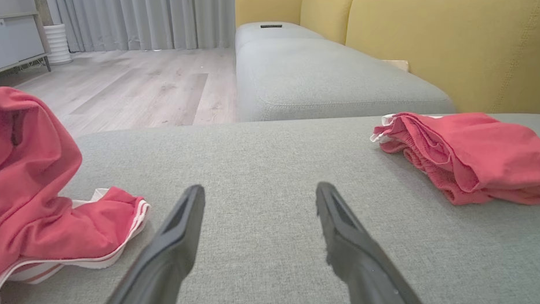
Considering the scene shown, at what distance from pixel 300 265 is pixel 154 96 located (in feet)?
6.240

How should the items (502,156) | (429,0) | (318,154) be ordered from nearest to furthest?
1. (502,156)
2. (318,154)
3. (429,0)

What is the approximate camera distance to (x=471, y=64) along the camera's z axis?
2.586 ft

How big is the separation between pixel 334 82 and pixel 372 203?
0.577 m

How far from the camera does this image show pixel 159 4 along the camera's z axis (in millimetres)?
3420

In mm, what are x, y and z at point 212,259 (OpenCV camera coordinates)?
(-48, 90, 230)

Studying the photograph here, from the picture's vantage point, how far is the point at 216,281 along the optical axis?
0.700ft

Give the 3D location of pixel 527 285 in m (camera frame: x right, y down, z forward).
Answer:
(0.204, 0.105, 0.216)

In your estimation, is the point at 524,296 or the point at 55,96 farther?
the point at 55,96

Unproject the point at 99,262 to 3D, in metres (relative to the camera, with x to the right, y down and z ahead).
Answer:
(-0.135, 0.087, 0.211)

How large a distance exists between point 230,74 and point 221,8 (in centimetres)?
159.3

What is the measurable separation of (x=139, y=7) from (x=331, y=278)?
158.69 inches

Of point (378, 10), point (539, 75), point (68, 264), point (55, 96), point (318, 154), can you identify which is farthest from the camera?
point (55, 96)

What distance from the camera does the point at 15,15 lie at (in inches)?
83.71

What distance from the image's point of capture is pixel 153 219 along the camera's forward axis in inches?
10.59

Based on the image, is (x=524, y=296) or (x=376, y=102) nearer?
(x=524, y=296)

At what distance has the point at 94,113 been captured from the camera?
1.602 m

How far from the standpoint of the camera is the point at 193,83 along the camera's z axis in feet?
7.195

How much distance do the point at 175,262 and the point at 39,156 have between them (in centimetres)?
19.7

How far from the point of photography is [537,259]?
0.236m

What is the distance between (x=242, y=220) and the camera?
0.878 ft

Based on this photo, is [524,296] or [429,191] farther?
[429,191]

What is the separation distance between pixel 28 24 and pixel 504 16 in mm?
3139
